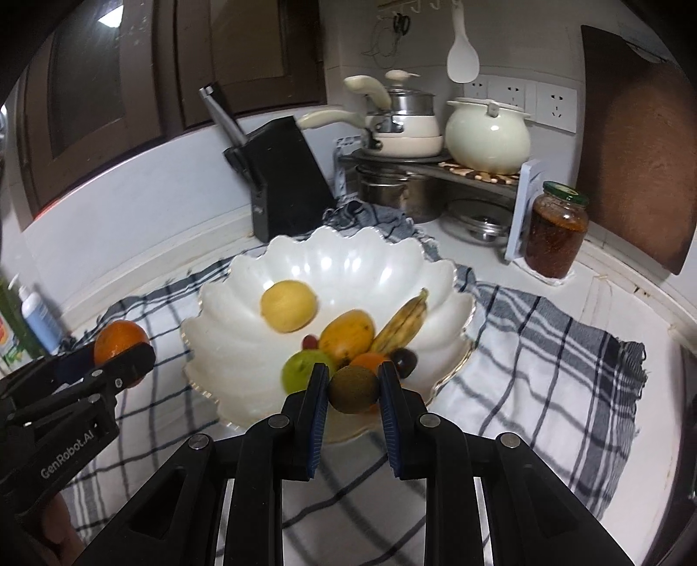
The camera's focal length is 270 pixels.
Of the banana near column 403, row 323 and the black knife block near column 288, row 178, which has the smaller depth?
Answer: The banana
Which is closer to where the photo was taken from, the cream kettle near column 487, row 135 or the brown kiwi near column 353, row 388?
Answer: The brown kiwi
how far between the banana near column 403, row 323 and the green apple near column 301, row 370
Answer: 10.8 cm
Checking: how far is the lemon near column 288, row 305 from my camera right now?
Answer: 27.0 cm
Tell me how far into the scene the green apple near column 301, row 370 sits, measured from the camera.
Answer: 20.8 cm
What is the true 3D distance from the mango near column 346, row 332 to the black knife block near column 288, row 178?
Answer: 32.4 cm
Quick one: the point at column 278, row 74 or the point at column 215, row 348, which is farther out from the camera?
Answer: The point at column 278, row 74
